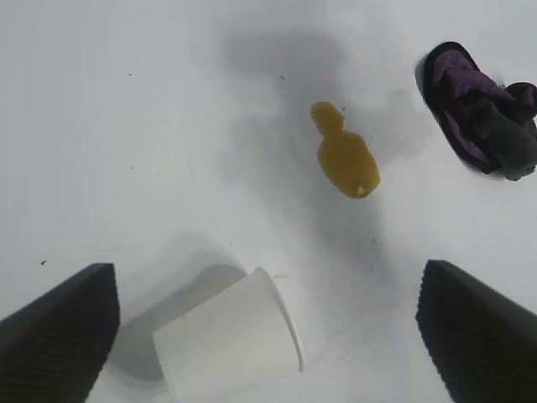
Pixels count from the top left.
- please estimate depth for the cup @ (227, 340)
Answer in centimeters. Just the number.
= 24.4
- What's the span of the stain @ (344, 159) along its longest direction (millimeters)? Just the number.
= 91
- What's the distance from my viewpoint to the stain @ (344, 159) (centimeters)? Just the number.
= 36.3
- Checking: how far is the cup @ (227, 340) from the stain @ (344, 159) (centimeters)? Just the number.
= 18.2
